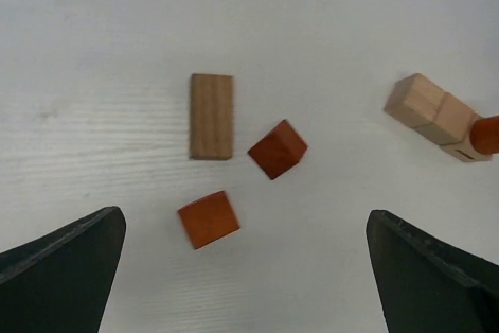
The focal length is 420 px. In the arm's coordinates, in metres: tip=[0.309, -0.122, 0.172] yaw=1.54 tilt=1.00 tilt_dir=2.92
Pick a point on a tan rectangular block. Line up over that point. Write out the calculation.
Tan rectangular block: pixel (212, 117)
Where the gripper would land: (193, 211)
Gap right in the picture ~ 0.012 m
Gap up in the picture ~ 0.065 m
Picture right, in the arm's axes = (cos(yaw), sin(yaw)) = (cos(1.54), sin(1.54)) = (0.031, 1.000)
Picture up, in the arm's axes = (-sin(yaw), cos(yaw)) = (-1.000, 0.031)
Move = gap right * picture right + gap up * picture up = 0.012 * (0.031, 1.000) + 0.065 * (-1.000, 0.031) = (-0.065, 0.014) m
Target = tip + move = (0.309, -0.122) + (-0.065, 0.014) = (0.244, -0.108) m
Distance to move = sqrt((-0.065)**2 + 0.014**2) = 0.066 m
Lined up already (within 0.02 m)? 0.066 >= 0.02, so no
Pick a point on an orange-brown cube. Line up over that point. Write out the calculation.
Orange-brown cube: pixel (208, 218)
Where the gripper would land: (193, 211)
Gap right in the picture ~ 0.010 m
Gap up in the picture ~ -0.005 m
Picture right, in the arm's axes = (cos(yaw), sin(yaw)) = (cos(1.54), sin(1.54)) = (0.031, 1.000)
Picture up, in the arm's axes = (-sin(yaw), cos(yaw)) = (-1.000, 0.031)
Move = gap right * picture right + gap up * picture up = 0.010 * (0.031, 1.000) + (-0.005) * (-1.000, 0.031) = (0.005, 0.010) m
Target = tip + move = (0.309, -0.122) + (0.005, 0.010) = (0.314, -0.112) m
Distance to move = sqrt(0.005**2 + 0.010**2) = 0.011 m
Lined up already (within 0.02 m)? 0.011 < 0.02, so yes
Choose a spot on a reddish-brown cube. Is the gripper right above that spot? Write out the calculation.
Reddish-brown cube: pixel (278, 150)
Where the gripper would land: (193, 211)
Gap right in the picture ~ 0.060 m
Gap up in the picture ~ 0.045 m
Picture right, in the arm's axes = (cos(yaw), sin(yaw)) = (cos(1.54), sin(1.54)) = (0.031, 1.000)
Picture up, in the arm's axes = (-sin(yaw), cos(yaw)) = (-1.000, 0.031)
Move = gap right * picture right + gap up * picture up = 0.060 * (0.031, 1.000) + 0.045 * (-1.000, 0.031) = (-0.043, 0.061) m
Target = tip + move = (0.309, -0.122) + (-0.043, 0.061) = (0.266, -0.061) m
Distance to move = sqrt((-0.043)**2 + 0.061**2) = 0.075 m
Lined up (within 0.02 m)? 0.075 >= 0.02, so no
